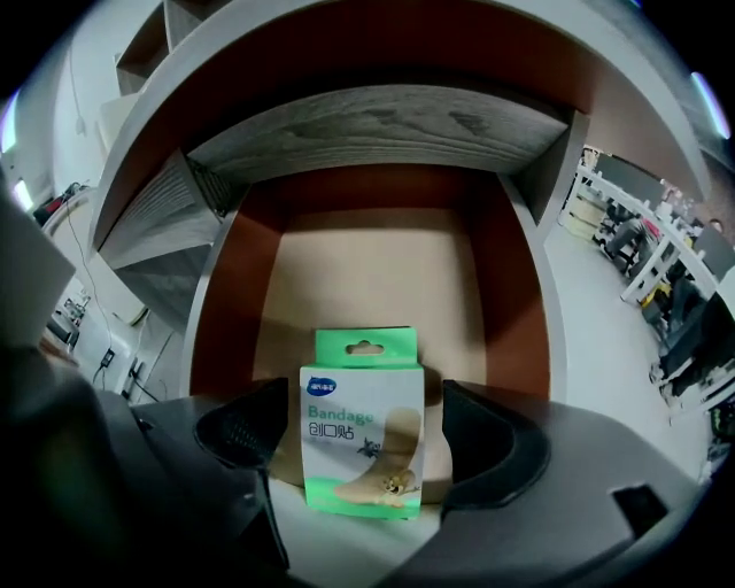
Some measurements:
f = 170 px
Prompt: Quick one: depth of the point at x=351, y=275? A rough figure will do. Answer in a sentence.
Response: The point at x=351, y=275 has a depth from the camera of 13 centimetres.

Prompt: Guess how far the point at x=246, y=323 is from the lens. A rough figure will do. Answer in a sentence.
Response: The camera is separated from the point at x=246, y=323 by 12 centimetres.

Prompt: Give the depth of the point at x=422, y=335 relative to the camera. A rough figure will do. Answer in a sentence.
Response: Measured from the camera, the point at x=422, y=335 is 11 centimetres away.

